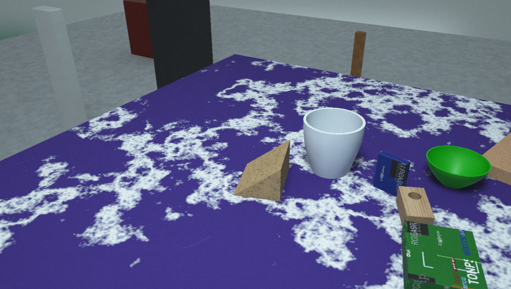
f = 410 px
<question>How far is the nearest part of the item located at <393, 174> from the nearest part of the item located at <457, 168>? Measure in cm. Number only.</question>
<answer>5.0</answer>
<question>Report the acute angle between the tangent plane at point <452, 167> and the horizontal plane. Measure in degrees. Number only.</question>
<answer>49</answer>
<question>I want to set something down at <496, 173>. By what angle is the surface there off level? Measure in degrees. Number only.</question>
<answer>90</answer>
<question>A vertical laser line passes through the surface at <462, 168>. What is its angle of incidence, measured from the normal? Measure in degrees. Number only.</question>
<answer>50</answer>
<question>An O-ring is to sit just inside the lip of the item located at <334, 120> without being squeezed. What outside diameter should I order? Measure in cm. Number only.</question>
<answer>8.8</answer>
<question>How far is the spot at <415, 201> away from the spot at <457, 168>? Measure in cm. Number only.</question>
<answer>15.3</answer>
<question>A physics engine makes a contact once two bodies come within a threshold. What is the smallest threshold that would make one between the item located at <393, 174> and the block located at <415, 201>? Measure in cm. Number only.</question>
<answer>0.6</answer>
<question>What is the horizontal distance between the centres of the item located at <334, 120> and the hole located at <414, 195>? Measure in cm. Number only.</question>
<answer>15.0</answer>
